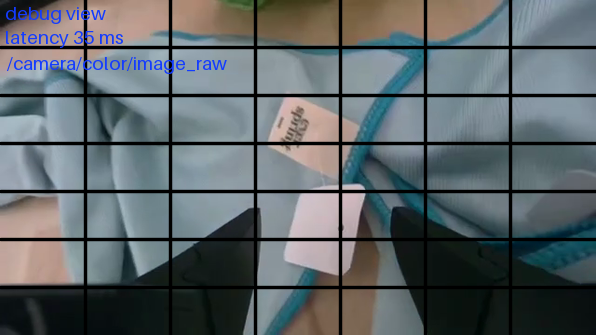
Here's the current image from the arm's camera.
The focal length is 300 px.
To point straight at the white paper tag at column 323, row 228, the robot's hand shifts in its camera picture down.
